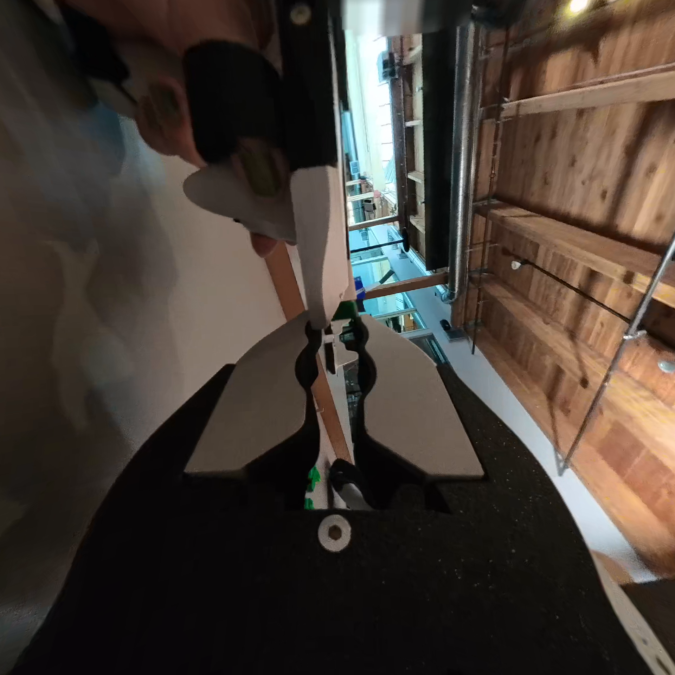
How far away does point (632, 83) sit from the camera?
6.790 feet

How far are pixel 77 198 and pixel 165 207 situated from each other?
0.06 m

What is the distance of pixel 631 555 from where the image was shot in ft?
9.30

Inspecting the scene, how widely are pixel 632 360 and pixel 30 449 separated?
4.17m

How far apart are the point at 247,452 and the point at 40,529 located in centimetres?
6.4

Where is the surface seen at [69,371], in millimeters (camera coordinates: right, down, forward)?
(-86, 11, 91)

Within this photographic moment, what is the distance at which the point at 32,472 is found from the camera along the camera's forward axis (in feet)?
0.25

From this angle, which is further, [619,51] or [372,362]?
[619,51]

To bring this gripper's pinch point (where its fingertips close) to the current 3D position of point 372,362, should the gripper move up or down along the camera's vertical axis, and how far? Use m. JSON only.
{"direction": "down", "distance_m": 0.018}

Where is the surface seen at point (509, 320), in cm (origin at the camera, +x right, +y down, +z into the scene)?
(294.4, -29.2, 484.4)

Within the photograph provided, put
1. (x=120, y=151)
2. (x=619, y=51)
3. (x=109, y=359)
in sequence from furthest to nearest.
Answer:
(x=619, y=51)
(x=120, y=151)
(x=109, y=359)

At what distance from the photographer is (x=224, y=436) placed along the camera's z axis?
70 mm

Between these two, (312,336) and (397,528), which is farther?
(312,336)

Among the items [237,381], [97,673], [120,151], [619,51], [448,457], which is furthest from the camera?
[619,51]

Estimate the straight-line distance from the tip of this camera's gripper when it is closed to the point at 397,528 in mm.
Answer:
103

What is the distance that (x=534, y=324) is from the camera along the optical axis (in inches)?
153.08

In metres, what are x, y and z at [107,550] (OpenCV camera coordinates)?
(-0.041, 0.038, 0.050)

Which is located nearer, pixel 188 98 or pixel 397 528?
pixel 397 528

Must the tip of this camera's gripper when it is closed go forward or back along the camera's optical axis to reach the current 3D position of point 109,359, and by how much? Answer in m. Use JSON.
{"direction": "back", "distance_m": 0.036}

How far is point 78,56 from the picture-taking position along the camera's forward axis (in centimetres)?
11.6

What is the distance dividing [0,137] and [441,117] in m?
5.40

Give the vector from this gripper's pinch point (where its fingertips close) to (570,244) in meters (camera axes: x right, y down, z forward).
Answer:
(2.388, -0.946, 2.765)

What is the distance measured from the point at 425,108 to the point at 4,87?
5.35 meters

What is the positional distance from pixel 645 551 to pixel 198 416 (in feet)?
14.96

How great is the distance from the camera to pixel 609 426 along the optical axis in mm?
3303

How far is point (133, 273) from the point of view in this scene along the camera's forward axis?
0.419 ft

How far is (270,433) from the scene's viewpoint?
71mm
